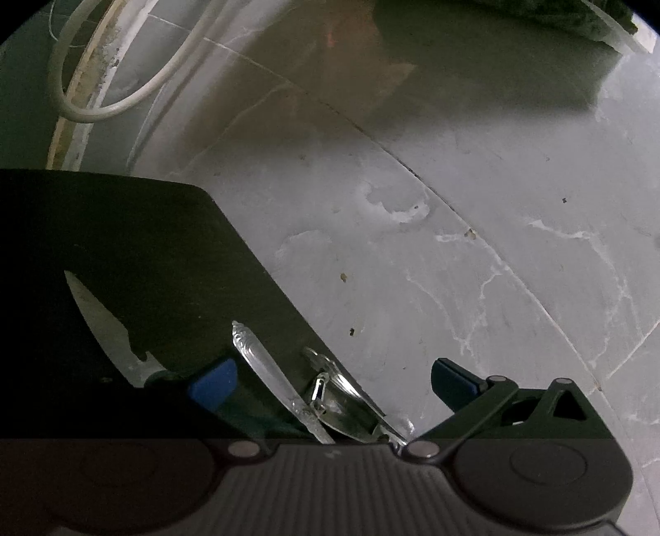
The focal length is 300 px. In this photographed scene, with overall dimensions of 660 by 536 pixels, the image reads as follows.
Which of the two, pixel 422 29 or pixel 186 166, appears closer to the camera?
pixel 422 29

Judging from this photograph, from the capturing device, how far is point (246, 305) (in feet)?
0.673

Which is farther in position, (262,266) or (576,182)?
(262,266)

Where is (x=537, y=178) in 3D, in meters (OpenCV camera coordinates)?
(0.127, -0.068, 0.154)

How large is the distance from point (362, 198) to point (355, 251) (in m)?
0.038

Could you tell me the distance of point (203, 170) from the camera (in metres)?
0.284

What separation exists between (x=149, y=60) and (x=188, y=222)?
1.055 feet

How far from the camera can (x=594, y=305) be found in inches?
5.62

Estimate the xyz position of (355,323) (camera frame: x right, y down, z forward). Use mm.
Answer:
(15, 26, 220)

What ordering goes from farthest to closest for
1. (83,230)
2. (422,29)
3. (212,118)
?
(212,118)
(422,29)
(83,230)

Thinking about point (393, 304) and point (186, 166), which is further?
point (186, 166)

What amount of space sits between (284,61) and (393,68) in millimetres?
112

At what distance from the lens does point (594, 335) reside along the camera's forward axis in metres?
0.144

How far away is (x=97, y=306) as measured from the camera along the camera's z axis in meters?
0.116

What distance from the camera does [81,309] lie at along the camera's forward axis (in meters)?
0.107

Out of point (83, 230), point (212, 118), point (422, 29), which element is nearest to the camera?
point (83, 230)

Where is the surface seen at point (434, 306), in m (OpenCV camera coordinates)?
(0.065, 0.012, 0.193)

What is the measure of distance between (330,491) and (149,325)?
13.2cm

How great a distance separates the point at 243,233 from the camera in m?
0.263

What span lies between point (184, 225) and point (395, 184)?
16.2 centimetres

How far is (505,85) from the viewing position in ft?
0.501

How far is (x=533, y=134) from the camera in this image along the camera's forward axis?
0.151 m

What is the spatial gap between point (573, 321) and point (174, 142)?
1.413ft
